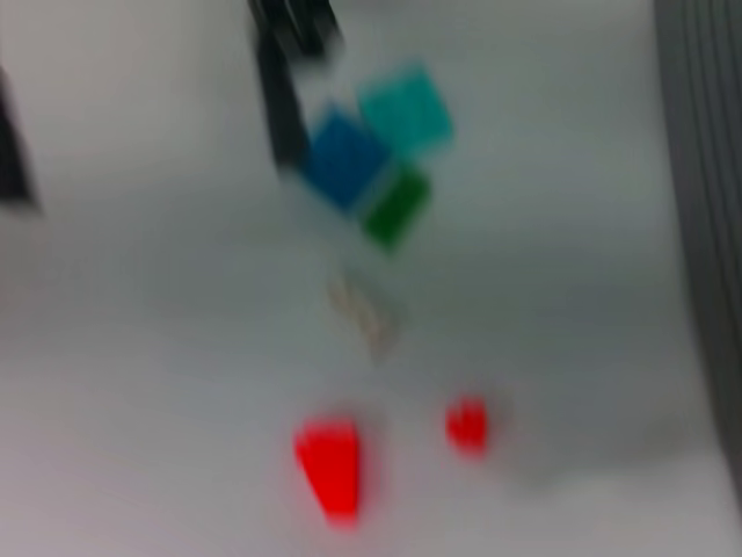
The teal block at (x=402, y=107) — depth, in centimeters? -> 31.0
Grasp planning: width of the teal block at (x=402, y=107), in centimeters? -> 3.5
